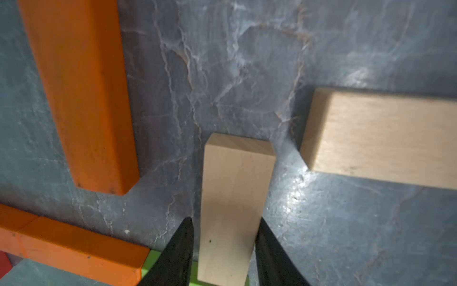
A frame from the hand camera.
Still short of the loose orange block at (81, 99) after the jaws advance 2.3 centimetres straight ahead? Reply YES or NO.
NO
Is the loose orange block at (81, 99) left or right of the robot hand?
left
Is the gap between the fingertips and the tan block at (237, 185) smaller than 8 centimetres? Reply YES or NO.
YES
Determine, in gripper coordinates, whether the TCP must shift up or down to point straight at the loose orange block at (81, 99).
up
